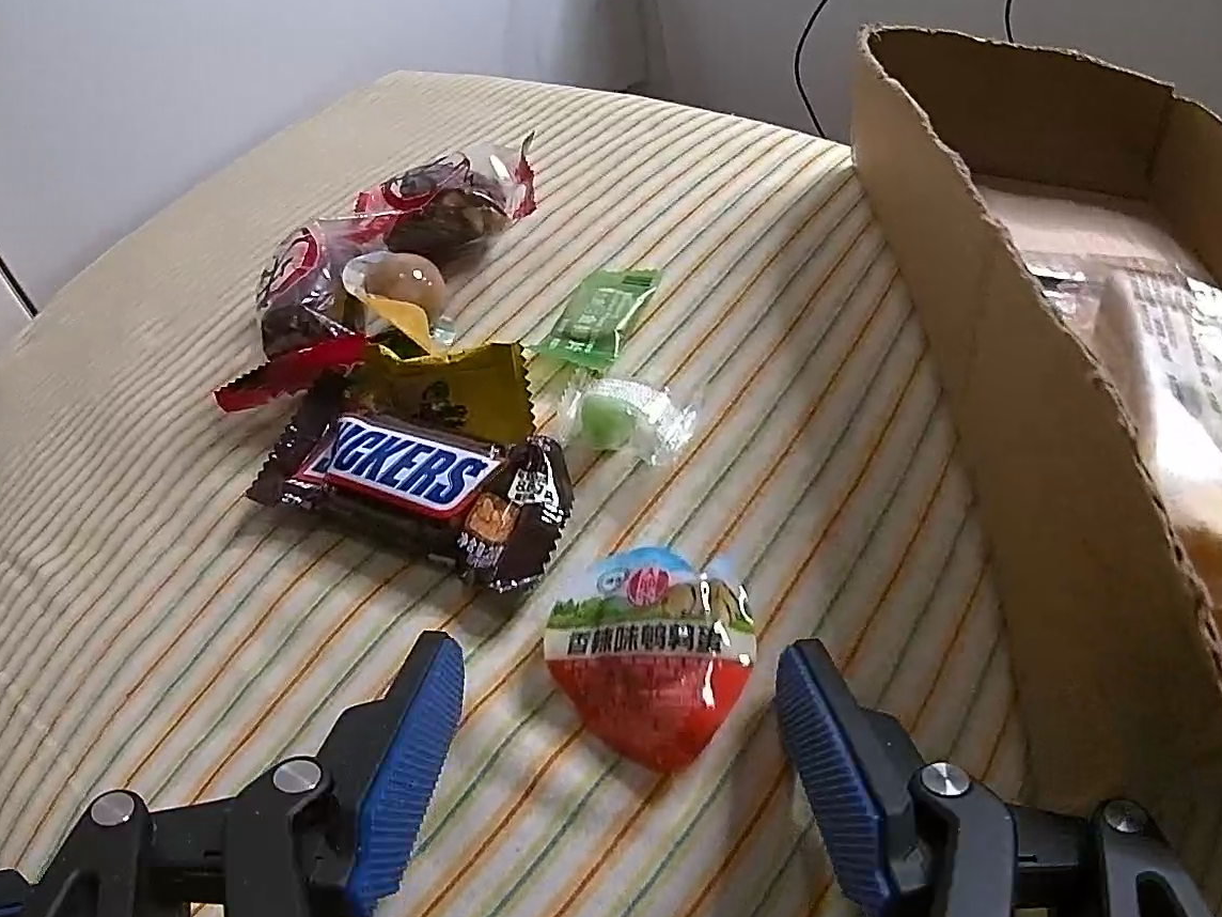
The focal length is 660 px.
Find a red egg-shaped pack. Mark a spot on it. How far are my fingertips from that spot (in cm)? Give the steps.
Where the fingertips would meet: at (620, 663), depth ≈ 12.9 cm
Red egg-shaped pack: at (648, 638), depth ≈ 11.5 cm
Forward = object depth - fingertip depth = 11.5 - 12.9 = -1.4 cm
Right of the fingertips ≈ 0.5 cm
Down from the fingertips ≈ -0.9 cm
Total distance = √(forward² + right² + down²) = √((-1.4)² + 0.5² + (-0.9)²) = 1.7 cm
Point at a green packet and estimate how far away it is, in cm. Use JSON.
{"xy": [595, 320], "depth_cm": 18.5}
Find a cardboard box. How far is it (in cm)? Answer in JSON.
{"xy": [1129, 701], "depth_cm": 7.1}
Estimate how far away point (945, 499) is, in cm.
14.3
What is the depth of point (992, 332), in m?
0.119
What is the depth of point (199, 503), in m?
0.163
